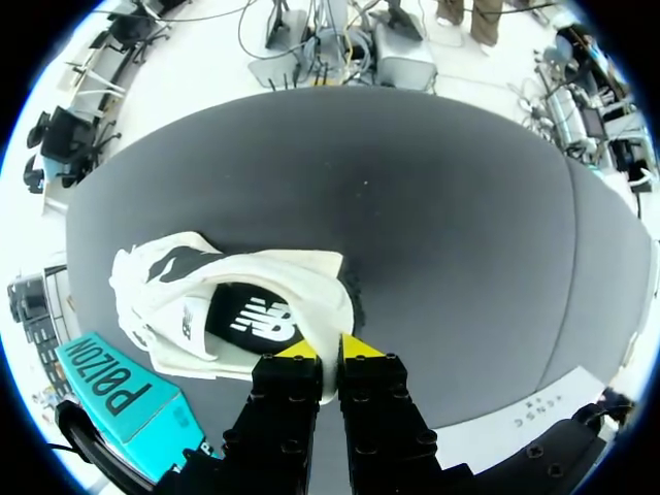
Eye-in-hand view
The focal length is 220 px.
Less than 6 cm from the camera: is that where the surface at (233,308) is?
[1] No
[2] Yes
[1] No
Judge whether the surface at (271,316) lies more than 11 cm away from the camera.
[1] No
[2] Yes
[2] Yes
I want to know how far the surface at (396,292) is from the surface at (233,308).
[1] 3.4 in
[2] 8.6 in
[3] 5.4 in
[3] 5.4 in
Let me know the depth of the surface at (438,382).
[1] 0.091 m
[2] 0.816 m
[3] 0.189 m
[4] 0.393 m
[3] 0.189 m
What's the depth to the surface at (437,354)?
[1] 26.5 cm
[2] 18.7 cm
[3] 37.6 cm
[2] 18.7 cm
